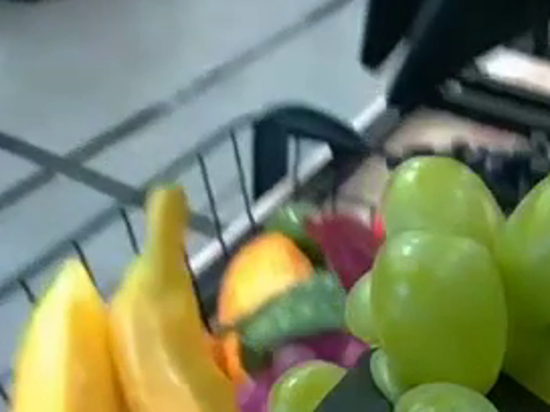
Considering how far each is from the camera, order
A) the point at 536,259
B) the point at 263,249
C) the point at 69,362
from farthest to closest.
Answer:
the point at 263,249 → the point at 69,362 → the point at 536,259

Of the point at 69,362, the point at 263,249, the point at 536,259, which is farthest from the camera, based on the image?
the point at 263,249

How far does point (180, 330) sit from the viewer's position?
26.1cm

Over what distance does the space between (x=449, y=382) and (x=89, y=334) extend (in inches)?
8.13

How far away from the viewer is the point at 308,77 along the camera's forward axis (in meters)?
2.568

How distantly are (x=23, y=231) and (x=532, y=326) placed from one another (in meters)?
1.880

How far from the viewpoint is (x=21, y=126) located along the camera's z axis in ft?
7.426

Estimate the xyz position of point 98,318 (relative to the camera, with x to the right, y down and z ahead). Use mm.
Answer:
(-69, 45, 268)

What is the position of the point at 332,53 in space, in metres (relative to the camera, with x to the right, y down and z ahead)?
(0.245, -0.618, 2.734)

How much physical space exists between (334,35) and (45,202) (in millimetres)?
1486

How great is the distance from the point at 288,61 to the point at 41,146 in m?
1.001

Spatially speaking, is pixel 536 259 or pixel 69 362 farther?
pixel 69 362

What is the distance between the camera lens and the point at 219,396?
24.9 cm

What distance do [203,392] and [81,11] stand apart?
3.027 m

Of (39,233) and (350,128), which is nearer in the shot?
(350,128)

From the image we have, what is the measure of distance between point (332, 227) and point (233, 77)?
2332 millimetres

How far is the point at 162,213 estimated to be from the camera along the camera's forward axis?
27.2 cm

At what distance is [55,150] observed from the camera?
7.066ft

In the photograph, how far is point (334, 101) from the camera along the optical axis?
2407mm

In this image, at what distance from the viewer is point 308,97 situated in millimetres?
2434

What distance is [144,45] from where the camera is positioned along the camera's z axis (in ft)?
9.100

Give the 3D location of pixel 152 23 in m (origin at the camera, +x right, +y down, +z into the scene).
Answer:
(-0.497, -0.761, 2.940)
